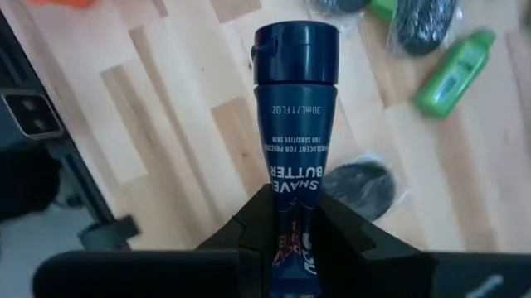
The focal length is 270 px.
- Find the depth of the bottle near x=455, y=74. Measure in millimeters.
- 273 mm
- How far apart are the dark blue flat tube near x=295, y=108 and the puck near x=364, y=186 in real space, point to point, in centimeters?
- 25.5 cm
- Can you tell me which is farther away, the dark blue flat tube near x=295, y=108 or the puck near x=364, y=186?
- the puck
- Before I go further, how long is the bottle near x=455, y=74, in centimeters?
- 10.9 cm
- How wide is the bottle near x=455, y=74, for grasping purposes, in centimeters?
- 3.7 cm
